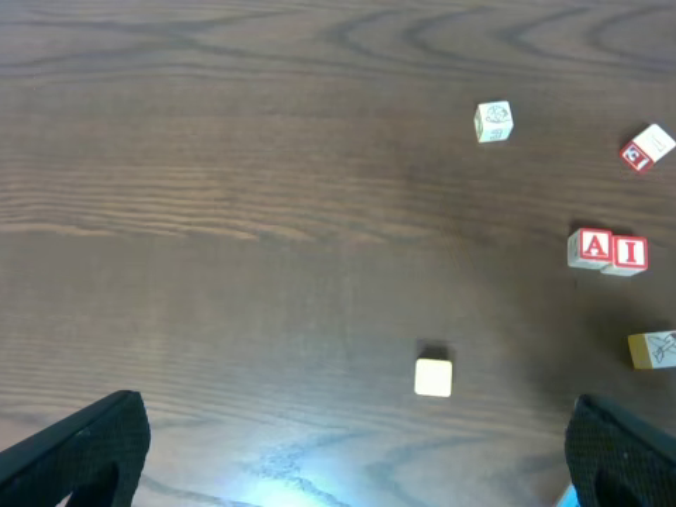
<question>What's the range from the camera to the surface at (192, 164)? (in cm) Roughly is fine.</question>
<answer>51</answer>
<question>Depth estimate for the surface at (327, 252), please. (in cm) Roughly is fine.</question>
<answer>47</answer>
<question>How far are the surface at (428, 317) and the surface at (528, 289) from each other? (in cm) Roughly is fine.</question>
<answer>10</answer>
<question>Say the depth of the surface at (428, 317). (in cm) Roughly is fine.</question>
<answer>44</answer>
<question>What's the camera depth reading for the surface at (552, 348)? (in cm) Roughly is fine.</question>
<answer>42</answer>
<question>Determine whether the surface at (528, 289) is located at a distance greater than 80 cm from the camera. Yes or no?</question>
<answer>No.</answer>
